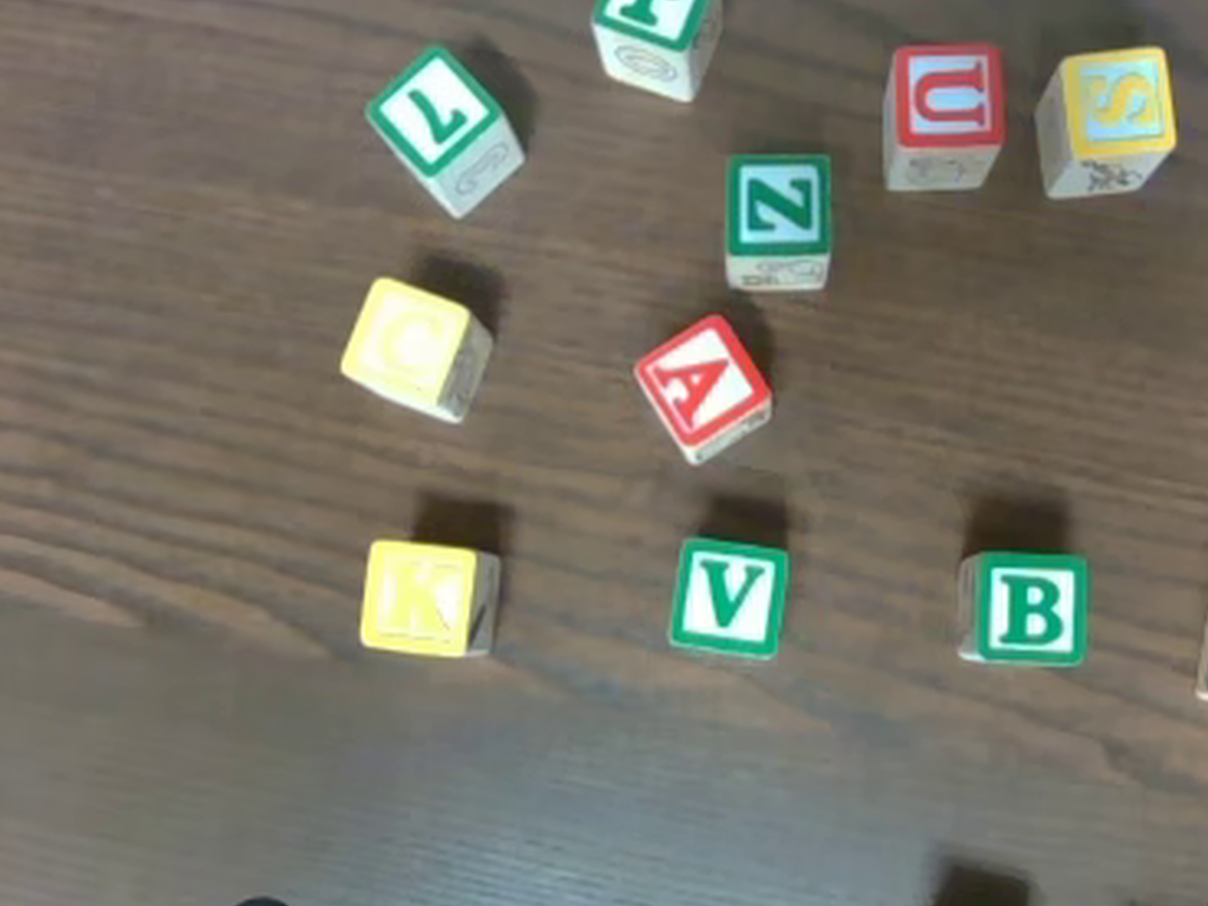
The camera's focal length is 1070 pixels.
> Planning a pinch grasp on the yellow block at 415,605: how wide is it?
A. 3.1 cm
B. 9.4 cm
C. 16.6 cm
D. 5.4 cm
A
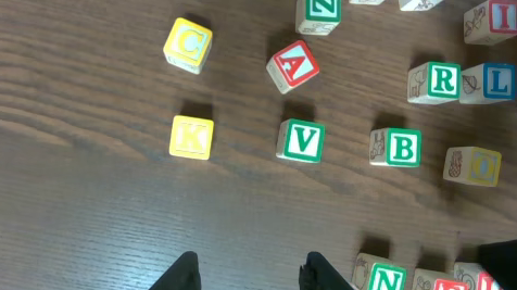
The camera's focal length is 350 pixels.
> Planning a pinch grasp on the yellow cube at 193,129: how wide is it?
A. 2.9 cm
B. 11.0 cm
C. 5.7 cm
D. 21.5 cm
A
